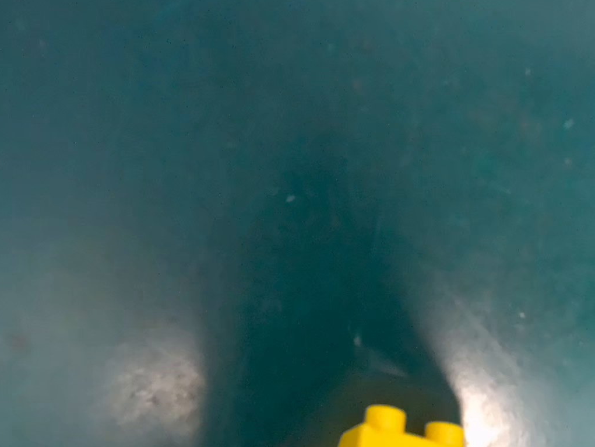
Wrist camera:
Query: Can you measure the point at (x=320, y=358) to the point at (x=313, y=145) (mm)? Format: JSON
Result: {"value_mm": 46}
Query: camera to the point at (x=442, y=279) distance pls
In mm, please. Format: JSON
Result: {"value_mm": 87}
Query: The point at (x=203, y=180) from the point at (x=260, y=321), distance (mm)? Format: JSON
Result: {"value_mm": 31}
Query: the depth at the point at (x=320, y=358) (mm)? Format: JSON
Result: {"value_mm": 91}
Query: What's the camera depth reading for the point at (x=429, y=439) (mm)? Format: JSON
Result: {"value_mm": 85}
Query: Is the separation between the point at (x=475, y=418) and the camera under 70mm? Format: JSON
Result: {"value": false}
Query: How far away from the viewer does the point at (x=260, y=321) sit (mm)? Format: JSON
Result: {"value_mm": 90}
